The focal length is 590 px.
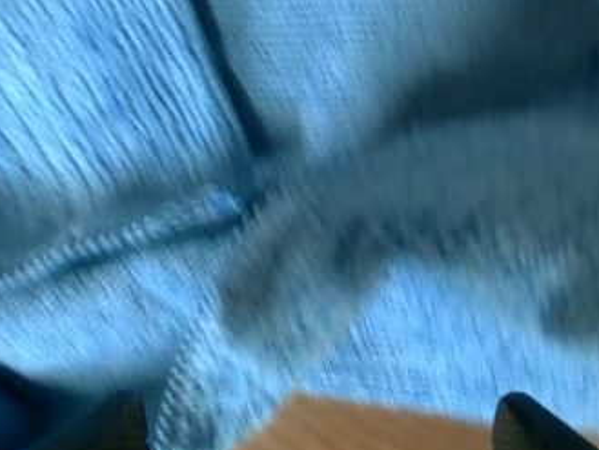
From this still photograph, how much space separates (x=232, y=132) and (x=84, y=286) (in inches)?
2.49

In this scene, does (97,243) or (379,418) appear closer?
(97,243)

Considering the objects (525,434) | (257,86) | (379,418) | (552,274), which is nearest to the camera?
(525,434)

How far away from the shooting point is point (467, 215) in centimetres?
11.7

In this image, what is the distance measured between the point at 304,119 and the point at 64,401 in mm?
123

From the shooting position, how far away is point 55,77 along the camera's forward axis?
0.145m

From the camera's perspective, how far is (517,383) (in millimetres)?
141

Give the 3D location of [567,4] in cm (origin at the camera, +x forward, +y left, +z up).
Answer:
(11.5, -5.3, 4.4)

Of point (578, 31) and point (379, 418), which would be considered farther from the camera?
point (379, 418)

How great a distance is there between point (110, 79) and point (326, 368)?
0.089 meters

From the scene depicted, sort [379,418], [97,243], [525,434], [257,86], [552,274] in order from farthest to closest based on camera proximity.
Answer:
[379,418] → [97,243] → [257,86] → [552,274] → [525,434]

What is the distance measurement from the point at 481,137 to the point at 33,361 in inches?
5.72

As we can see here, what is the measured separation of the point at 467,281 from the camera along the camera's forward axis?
12.2 centimetres

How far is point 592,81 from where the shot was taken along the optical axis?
4.65 inches

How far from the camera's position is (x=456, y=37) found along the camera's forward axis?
0.122m

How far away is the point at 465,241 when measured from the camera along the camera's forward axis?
117 mm

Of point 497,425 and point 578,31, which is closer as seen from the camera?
point 497,425

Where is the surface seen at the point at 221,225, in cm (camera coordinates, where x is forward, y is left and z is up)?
(15.1, 2.0, 0.0)

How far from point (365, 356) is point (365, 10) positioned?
0.265 feet

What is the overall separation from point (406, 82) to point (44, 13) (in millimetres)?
85

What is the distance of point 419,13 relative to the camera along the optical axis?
0.398 feet

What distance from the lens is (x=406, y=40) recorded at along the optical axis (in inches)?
4.89

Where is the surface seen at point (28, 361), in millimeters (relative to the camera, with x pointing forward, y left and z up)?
(181, 82, -42)
